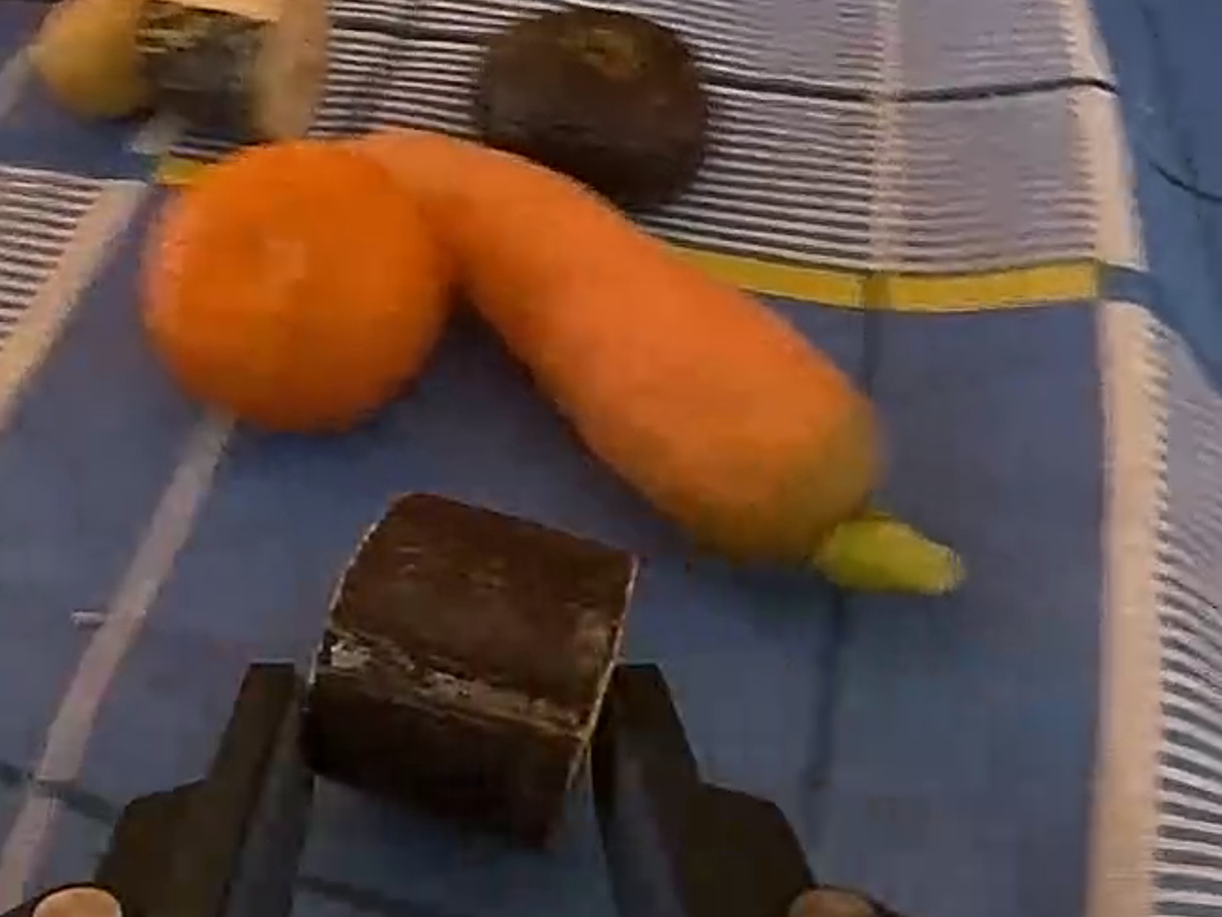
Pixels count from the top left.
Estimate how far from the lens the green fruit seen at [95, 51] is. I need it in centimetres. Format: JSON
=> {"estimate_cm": 19.9}
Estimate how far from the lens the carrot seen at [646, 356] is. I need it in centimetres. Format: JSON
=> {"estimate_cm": 14.6}
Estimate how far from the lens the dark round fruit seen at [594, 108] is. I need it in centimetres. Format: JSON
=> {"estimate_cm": 18.3}
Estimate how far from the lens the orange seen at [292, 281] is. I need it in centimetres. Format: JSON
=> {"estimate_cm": 15.0}
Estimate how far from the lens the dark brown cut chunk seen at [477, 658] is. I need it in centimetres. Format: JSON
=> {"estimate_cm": 10.9}
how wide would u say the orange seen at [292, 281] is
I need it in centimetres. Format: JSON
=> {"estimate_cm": 4.3}
